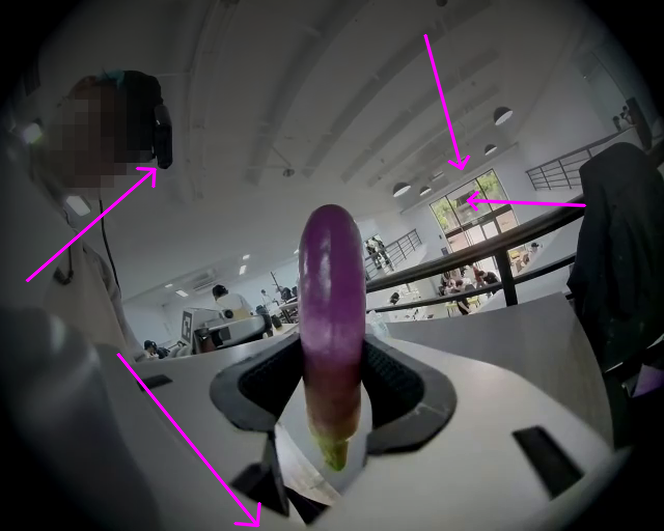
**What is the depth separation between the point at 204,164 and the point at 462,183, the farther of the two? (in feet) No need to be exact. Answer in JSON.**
{"answer_ft": 10}

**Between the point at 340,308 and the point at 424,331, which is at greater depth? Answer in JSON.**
{"answer": "point at 424,331"}

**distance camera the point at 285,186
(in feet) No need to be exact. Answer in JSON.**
{"answer_ft": 12}

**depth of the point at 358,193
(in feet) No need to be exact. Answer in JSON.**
{"answer_ft": 17}

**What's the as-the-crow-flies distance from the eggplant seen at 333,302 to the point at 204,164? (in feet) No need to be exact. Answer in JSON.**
{"answer_ft": 10}

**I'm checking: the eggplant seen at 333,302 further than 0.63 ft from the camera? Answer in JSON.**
{"answer": false}

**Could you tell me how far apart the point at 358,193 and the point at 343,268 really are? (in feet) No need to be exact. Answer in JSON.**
{"answer_ft": 19}

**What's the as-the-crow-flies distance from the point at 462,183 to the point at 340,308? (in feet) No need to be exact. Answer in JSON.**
{"answer_ft": 26}

